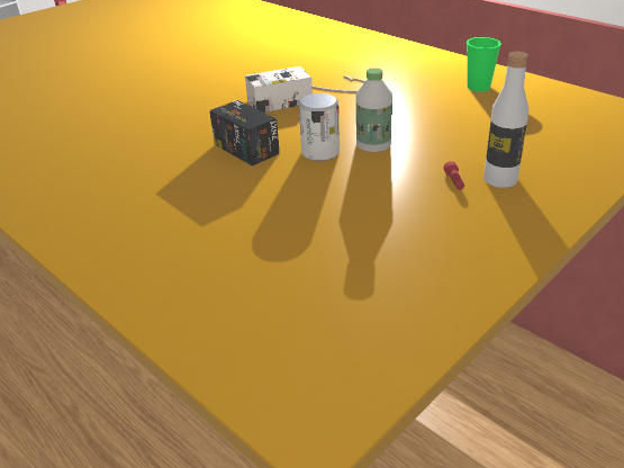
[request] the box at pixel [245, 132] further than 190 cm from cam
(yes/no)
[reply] No.
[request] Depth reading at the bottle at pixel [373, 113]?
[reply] 118.5 cm.
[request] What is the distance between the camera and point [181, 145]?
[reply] 128.5 cm.
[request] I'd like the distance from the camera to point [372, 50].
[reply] 168.8 cm.
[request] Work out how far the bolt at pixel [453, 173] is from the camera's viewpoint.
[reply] 111.7 cm.
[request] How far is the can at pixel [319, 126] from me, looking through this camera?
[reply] 116.4 cm.
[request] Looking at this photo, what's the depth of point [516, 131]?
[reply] 104.4 cm.
